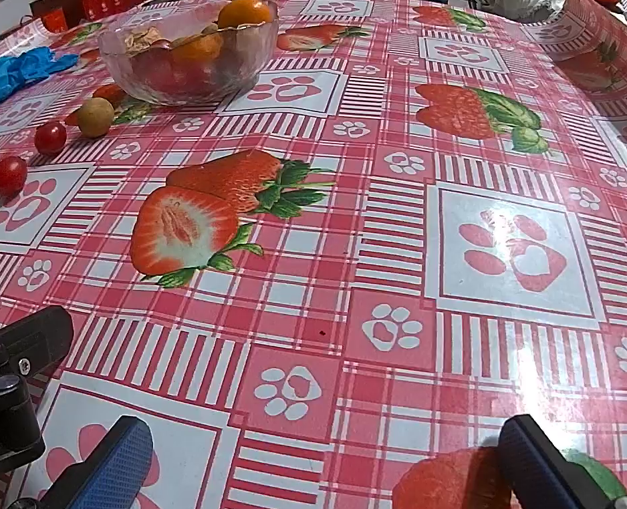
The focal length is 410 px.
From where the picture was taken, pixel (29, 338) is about 10.3 cm away.
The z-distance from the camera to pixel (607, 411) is 10.5 cm.
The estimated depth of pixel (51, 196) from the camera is 19.6 cm.
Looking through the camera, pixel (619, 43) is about 25.8 cm away.
